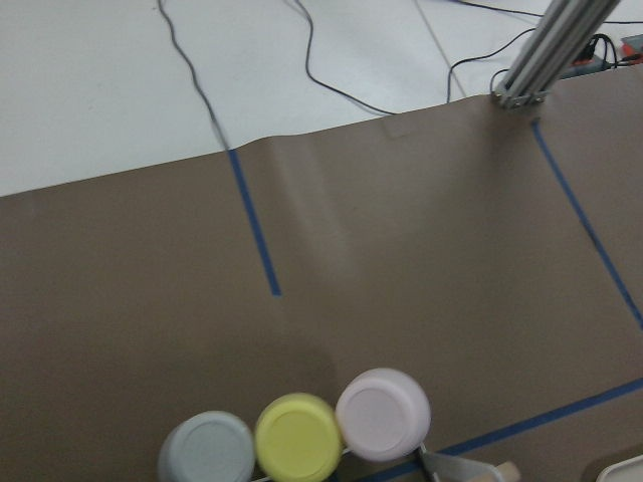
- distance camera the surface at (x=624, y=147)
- Roughly 62.9 centimetres
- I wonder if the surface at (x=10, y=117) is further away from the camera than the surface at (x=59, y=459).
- Yes
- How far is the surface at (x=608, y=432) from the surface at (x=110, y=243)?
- Roughly 57.6 centimetres
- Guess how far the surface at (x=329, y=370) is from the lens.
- Roughly 49.2 centimetres
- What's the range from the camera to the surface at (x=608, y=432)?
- Roughly 49.6 centimetres
